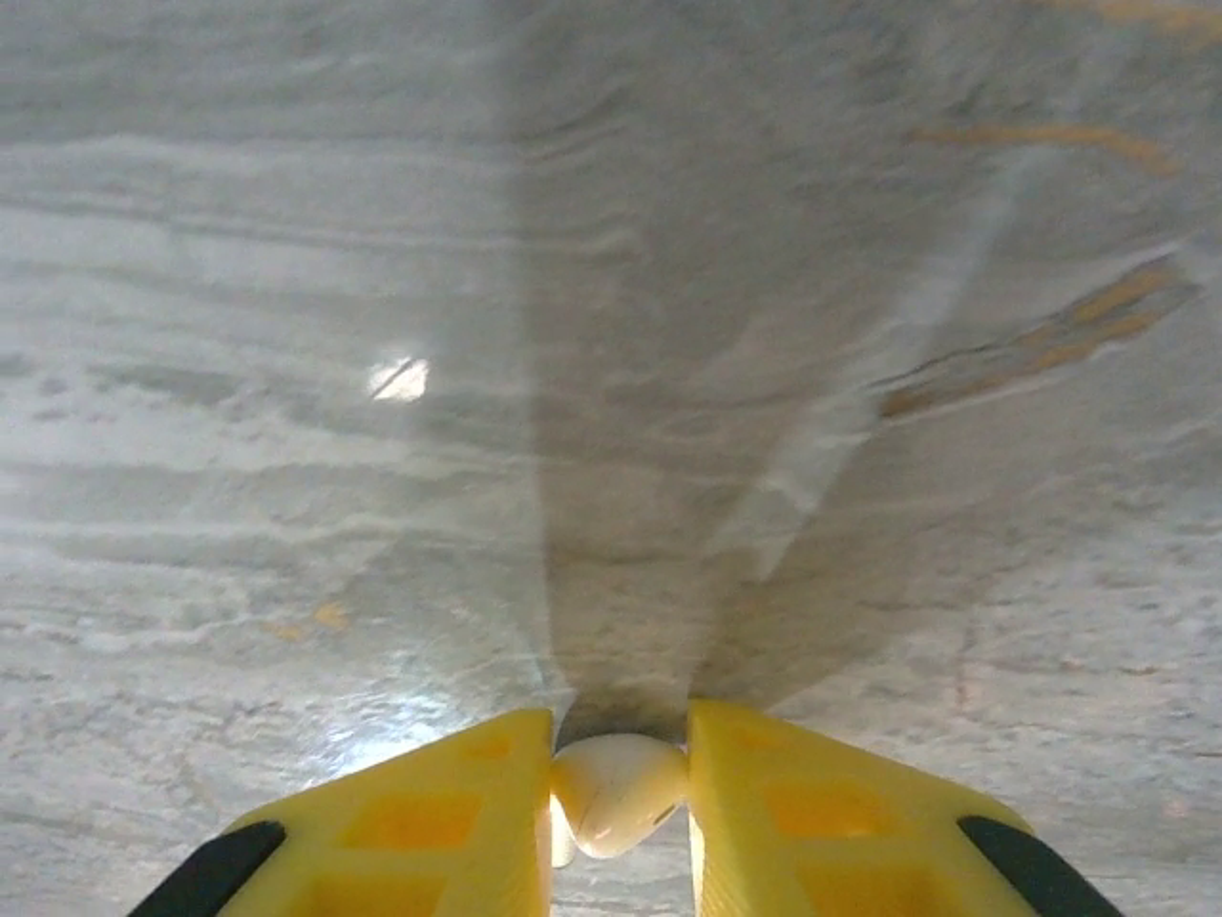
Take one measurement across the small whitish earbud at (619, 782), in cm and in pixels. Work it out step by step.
True size ≈ 1.4 cm
Endpoints: (616, 734), (624, 852)
Size in pixels = √((624 − 616)² + (852 − 734)²) = 118 px
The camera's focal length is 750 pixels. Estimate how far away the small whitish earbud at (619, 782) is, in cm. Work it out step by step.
Distance from the camera = focal length × true size ÷ size in pixels = 750 × 1.4 ÷ 118 = 8.9 cm
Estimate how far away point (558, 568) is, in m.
0.080
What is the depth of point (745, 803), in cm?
6.6
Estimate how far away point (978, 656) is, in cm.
8.2
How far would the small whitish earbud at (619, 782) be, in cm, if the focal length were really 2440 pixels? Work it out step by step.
Distance from the camera = focal length × true size ÷ size in pixels = 2440 × 1.4 ÷ 118 = 28.9 cm
